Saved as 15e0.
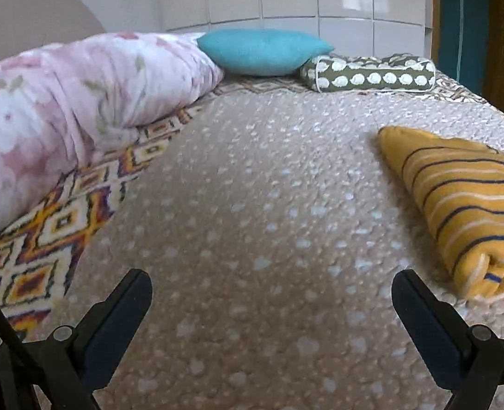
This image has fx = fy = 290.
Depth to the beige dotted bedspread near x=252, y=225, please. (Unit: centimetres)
32.2 cm
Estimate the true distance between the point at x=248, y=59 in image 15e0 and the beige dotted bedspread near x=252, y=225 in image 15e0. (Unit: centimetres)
66.4 cm
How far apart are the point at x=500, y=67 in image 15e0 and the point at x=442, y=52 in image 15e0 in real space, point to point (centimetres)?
72.9 cm
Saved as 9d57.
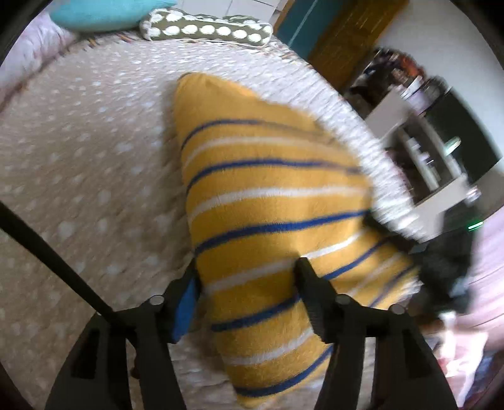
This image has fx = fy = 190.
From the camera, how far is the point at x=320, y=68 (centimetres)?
217.5 cm
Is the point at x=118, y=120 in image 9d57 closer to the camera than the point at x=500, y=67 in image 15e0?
yes
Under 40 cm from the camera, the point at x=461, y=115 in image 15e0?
no
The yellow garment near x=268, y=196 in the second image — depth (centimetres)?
11.6 cm
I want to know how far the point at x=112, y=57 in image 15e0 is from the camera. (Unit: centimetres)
47.7 cm
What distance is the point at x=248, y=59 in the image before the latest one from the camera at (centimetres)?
79.4 cm
